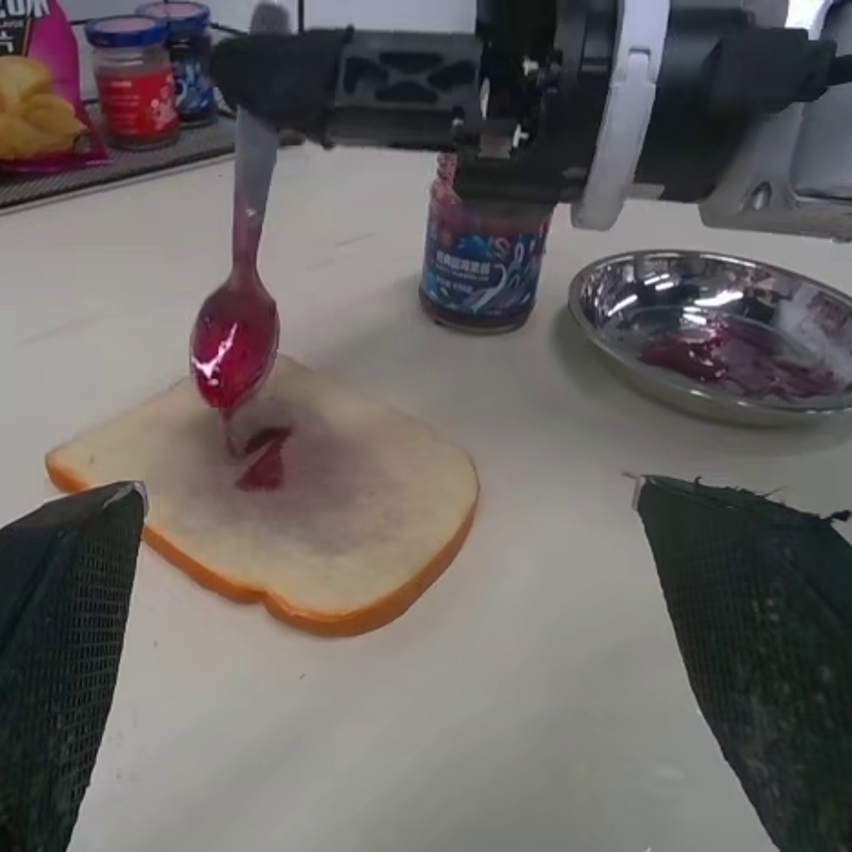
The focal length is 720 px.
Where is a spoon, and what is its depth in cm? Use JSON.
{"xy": [241, 275], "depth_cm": 22.3}
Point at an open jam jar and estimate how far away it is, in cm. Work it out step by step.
Position in the image: (486, 255)
Endpoints: (425, 237), (541, 259)
Size in the image = sqrt((541 - 425)^2 + (259 - 237)^2) = 118 px
Actual size: about 5.5 cm
Depth = focal length * actual size / size in the image = 720 * 5.5 / 118 = 33.6 cm
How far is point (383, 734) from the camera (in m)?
0.189
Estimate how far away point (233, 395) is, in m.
0.226
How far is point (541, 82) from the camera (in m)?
0.176
